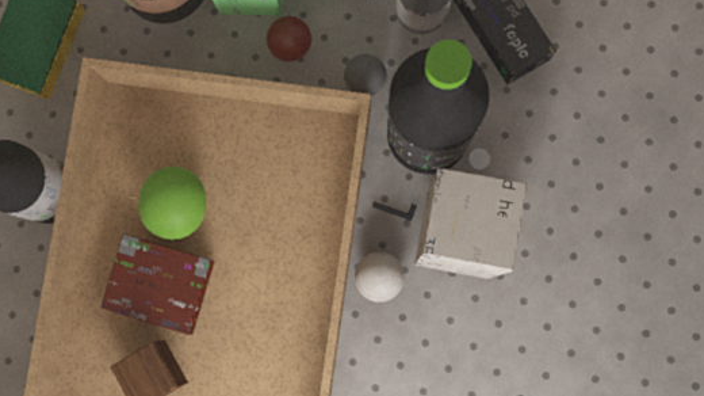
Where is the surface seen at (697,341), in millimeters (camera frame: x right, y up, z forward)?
(304, -125, 1013)

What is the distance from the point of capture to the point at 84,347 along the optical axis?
1.021 metres

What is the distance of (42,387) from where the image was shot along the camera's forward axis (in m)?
0.974

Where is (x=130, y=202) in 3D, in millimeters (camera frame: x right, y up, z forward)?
(-209, -5, 1034)

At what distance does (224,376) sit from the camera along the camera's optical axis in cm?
101.6

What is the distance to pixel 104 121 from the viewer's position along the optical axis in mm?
1042

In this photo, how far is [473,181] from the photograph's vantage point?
837mm

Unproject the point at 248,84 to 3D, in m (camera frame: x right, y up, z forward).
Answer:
(-0.091, 0.100, 0.969)

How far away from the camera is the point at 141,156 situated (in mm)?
1038

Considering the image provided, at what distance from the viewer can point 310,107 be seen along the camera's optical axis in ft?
3.390

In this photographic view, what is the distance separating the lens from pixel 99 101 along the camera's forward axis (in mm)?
1025

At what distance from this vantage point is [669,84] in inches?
40.82
